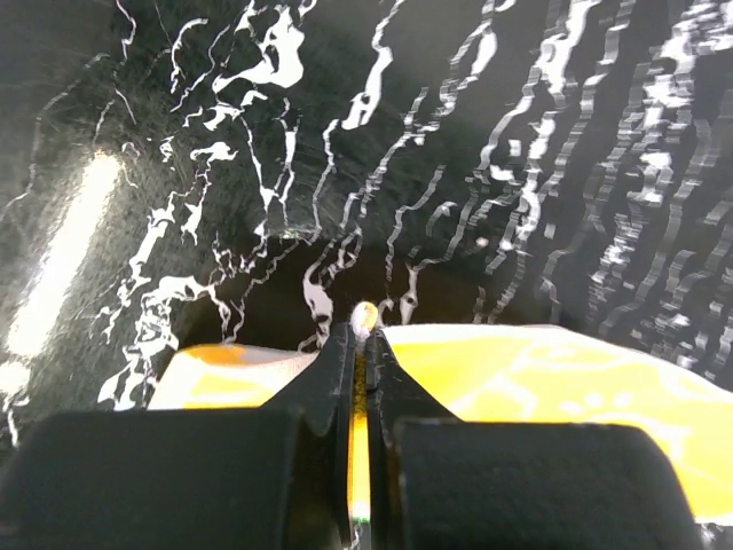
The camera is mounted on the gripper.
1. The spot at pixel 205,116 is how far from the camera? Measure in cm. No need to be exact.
23 centimetres
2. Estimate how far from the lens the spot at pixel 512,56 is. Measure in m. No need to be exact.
0.29 metres
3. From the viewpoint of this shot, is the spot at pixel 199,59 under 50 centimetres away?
yes
